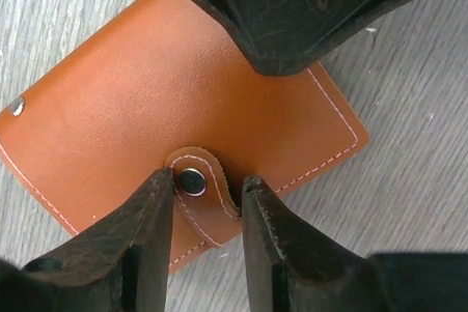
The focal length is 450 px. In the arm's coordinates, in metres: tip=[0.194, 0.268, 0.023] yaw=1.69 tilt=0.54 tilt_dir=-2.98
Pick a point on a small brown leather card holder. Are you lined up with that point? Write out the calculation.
Small brown leather card holder: pixel (155, 101)
Where the gripper would land: (208, 165)
Offset right in the image ≈ -0.016 m
Offset up in the image ≈ 0.029 m
Image right, in the arm's axes = (cos(yaw), sin(yaw)) = (cos(1.69), sin(1.69)) = (-0.119, 0.993)
Image up, in the arm's axes = (-sin(yaw), cos(yaw)) = (-0.993, -0.119)
Move = offset right × image right + offset up × image up = -0.016 × (-0.119, 0.993) + 0.029 × (-0.993, -0.119) = (-0.027, -0.019) m
Target = tip + move = (0.194, 0.268) + (-0.027, -0.019) = (0.167, 0.249) m
Distance to move = √((-0.027)² + (-0.019)²) = 0.033 m
Lined up (within 0.02 m)? 0.033 ≥ 0.02, so no
